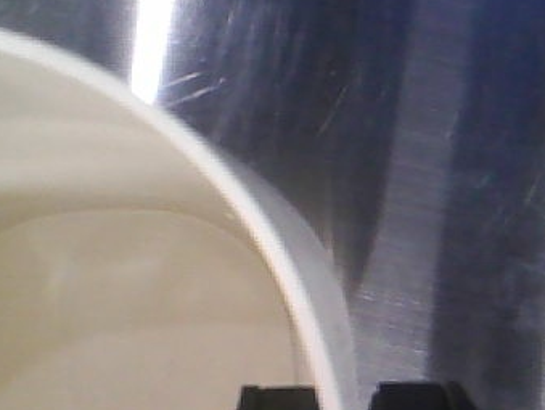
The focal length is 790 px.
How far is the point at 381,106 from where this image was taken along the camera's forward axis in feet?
0.81

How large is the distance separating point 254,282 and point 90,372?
1.67 inches

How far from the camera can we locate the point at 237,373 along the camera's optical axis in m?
0.18

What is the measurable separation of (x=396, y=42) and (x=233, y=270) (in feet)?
0.33

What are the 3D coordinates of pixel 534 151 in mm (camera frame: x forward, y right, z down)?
(242, 81, -17)

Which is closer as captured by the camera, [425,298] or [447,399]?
[447,399]

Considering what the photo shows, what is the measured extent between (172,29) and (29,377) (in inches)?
4.61

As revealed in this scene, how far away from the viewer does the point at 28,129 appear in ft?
0.43

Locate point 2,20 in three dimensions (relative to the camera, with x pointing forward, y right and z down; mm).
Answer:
(256, -82, -56)

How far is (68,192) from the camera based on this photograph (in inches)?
7.04

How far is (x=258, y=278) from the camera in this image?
7.32 inches

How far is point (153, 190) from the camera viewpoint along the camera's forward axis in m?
0.18

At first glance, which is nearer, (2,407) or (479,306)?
(2,407)

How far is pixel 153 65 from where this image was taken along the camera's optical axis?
252mm

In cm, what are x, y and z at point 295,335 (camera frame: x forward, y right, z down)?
(18.2, 0.5, 3.0)

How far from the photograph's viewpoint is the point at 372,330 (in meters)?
0.24

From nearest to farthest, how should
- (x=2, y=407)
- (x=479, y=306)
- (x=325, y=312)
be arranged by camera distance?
(x=325, y=312) < (x=2, y=407) < (x=479, y=306)

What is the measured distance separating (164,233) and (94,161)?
40 millimetres

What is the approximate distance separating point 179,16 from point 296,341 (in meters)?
0.12

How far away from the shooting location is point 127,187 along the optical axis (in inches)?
6.87

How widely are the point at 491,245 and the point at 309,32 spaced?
0.09 metres

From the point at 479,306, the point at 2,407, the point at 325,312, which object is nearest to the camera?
the point at 325,312

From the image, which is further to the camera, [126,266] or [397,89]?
[397,89]
